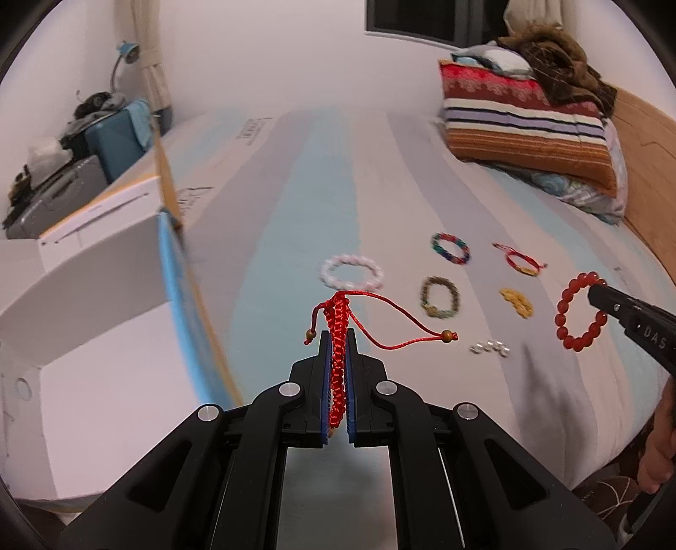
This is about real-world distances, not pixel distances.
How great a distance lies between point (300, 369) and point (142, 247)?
0.796 feet

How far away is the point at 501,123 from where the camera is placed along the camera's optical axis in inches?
23.68

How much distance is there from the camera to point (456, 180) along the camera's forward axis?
1.959ft

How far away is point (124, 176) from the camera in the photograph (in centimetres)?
61.8

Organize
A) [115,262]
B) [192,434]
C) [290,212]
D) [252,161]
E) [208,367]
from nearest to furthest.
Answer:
[192,434], [208,367], [115,262], [290,212], [252,161]

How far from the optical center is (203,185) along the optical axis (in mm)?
547

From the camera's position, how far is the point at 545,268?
348 millimetres

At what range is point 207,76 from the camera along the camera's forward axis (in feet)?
2.731

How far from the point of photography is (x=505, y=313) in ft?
0.940

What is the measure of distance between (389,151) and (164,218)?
2.226 feet

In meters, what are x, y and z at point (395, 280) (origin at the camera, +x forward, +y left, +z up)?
(0.321, -0.075, -0.003)

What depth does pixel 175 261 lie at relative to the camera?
0.195m

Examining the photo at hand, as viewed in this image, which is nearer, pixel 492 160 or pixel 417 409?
pixel 417 409

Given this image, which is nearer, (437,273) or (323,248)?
(437,273)

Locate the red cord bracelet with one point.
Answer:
[338,334]

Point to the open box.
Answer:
[97, 296]

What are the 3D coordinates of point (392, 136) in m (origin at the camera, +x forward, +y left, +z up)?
(0.805, -0.199, 0.498)

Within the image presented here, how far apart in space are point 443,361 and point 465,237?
0.248 meters

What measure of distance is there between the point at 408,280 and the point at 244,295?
204 mm
